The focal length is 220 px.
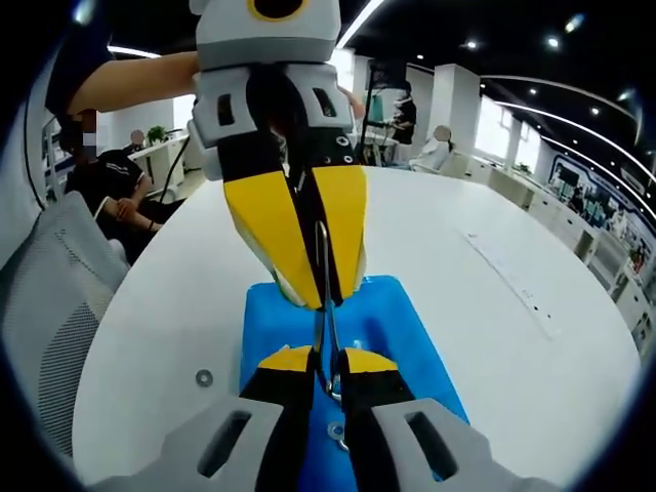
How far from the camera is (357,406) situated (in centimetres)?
6.0

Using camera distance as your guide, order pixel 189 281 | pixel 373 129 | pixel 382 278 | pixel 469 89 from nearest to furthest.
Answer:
pixel 382 278 → pixel 189 281 → pixel 373 129 → pixel 469 89

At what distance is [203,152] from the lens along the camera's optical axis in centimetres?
6.6

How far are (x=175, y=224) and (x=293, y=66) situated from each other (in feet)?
1.175

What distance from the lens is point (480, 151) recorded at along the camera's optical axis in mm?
3481

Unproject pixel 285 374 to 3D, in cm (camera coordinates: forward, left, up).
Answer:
(7.5, 1.8, -4.9)

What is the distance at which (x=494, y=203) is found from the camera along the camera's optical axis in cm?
60.6

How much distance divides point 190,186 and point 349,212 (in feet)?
11.326

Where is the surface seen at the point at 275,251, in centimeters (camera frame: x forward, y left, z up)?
(6.5, 1.7, 0.0)

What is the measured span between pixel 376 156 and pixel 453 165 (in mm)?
2026

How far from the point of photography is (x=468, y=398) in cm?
12.9

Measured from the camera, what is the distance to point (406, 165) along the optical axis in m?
2.054

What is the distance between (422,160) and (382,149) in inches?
19.52

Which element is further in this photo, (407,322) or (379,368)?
(407,322)

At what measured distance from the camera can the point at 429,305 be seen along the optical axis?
0.222m

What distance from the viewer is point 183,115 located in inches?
121.38

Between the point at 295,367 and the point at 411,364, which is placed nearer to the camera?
the point at 295,367
